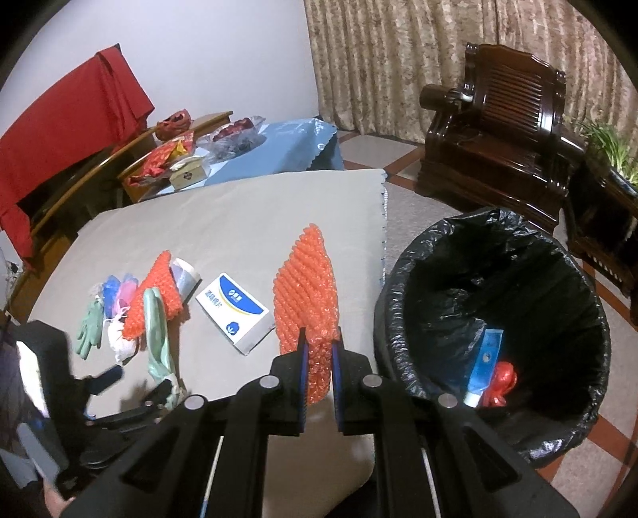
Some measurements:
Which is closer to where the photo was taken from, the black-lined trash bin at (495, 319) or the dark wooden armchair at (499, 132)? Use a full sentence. Comparing the black-lined trash bin at (495, 319) with the dark wooden armchair at (499, 132), the nearer to the camera is the black-lined trash bin.
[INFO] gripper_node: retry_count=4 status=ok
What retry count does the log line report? 4 retries
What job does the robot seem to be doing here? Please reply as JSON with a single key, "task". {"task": "clearing items off the table into the trash bin"}
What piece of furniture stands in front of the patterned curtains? A dark wooden armchair stands in front of the curtains.
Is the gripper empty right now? No, it is holding something orange and bumpy.
